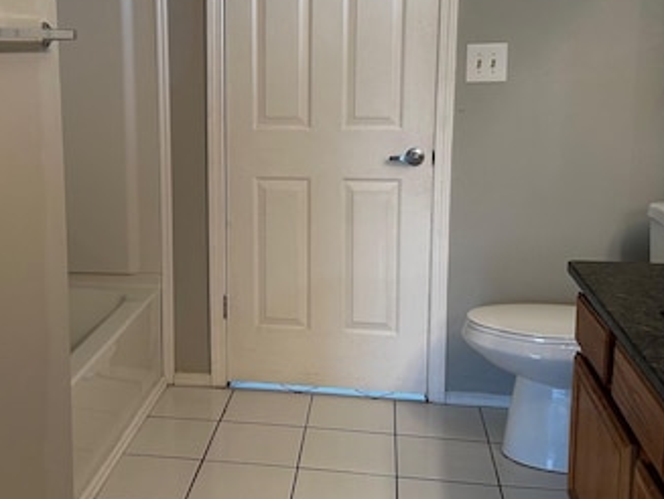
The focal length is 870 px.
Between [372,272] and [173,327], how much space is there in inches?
31.6

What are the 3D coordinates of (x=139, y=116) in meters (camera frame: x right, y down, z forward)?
(-0.72, -0.50, 3.21)

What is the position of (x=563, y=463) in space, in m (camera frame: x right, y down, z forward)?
(0.71, 0.66, 2.87)

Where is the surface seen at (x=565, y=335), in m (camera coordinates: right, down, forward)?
(0.69, 0.26, 2.77)

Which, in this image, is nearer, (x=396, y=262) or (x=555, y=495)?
(x=555, y=495)

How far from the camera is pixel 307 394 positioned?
3401 mm

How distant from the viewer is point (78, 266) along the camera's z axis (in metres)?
3.36

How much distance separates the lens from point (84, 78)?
3.20 meters

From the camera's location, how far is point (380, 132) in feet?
10.4

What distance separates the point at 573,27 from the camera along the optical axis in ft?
9.95

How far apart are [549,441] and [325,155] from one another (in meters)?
1.21

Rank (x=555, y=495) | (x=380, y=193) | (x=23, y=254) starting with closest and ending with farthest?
(x=23, y=254), (x=555, y=495), (x=380, y=193)

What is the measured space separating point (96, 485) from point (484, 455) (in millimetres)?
1249

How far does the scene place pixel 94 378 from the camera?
262cm

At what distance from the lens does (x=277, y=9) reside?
3073mm

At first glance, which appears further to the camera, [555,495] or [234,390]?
[234,390]

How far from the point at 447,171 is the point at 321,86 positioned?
1.77ft

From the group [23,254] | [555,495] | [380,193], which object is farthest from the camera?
[380,193]

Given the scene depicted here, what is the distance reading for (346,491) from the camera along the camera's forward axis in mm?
2695

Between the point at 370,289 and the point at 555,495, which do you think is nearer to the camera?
the point at 555,495

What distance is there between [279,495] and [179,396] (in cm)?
82

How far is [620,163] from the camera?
3136mm

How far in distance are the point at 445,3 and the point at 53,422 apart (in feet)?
6.49
